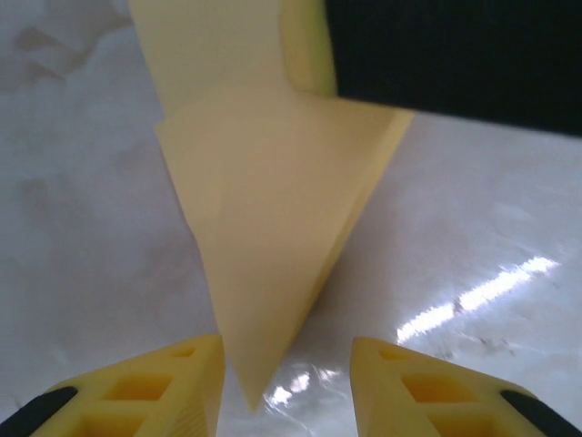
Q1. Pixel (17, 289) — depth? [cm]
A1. Approximately 12.2 cm

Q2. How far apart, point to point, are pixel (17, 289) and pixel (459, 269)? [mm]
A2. Approximately 147 mm

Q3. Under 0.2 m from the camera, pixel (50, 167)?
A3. Yes

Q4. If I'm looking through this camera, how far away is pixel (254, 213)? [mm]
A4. Approximately 114 mm

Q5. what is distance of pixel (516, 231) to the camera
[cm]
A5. Approximately 10.9 cm

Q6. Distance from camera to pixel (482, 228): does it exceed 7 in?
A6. No

